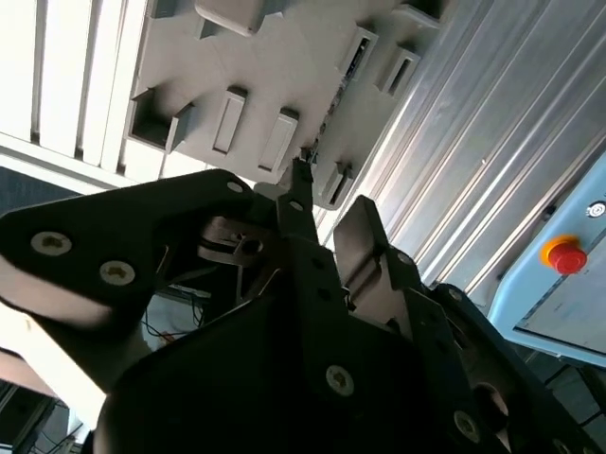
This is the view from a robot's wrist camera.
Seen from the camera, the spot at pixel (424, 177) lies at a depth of 360 millimetres.
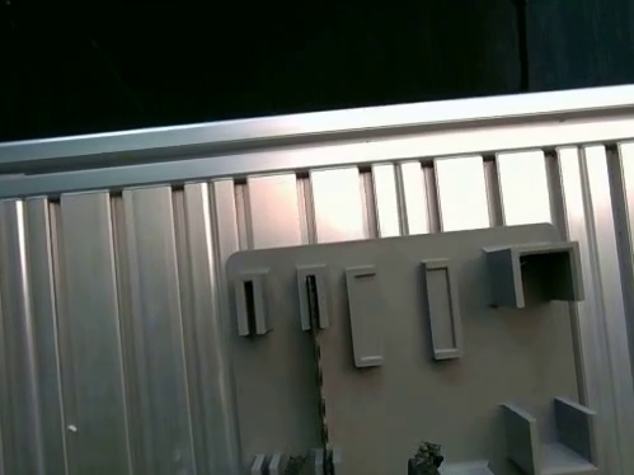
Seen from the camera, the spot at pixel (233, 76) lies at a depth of 1181 millimetres.
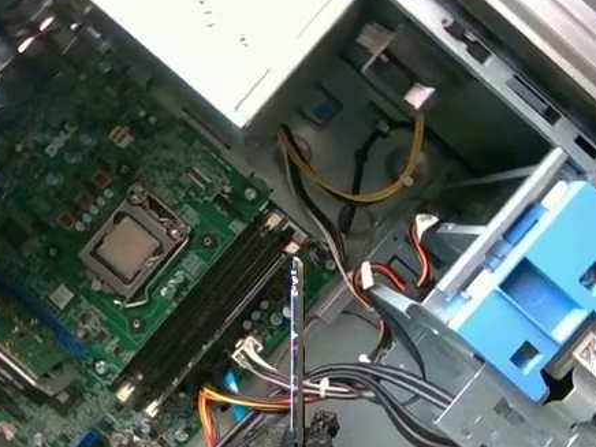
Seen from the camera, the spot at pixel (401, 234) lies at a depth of 380 millimetres.
